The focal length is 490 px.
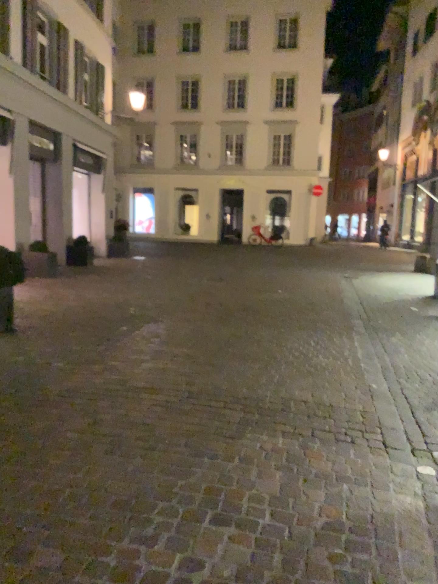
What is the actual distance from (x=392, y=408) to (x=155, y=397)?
1764 millimetres

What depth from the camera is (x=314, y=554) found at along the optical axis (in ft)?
6.66

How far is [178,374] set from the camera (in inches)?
162

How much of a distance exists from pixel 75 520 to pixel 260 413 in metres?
1.55

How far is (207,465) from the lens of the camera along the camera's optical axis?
2.67m

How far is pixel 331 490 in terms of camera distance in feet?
8.16

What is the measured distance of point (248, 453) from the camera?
9.25ft

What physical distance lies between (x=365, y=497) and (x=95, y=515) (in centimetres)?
131

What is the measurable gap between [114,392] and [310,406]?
4.81 ft

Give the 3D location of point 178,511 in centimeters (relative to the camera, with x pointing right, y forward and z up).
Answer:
(-19, 225, -104)

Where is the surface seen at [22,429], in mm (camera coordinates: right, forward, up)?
(-1230, 3080, -902)

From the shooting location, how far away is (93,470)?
8.51 ft

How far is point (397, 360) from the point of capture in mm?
4793

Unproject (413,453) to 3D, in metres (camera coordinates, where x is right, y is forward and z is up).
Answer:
(1.17, 2.94, -1.01)

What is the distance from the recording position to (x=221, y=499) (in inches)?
92.6

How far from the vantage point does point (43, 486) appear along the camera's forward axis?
8.00 ft
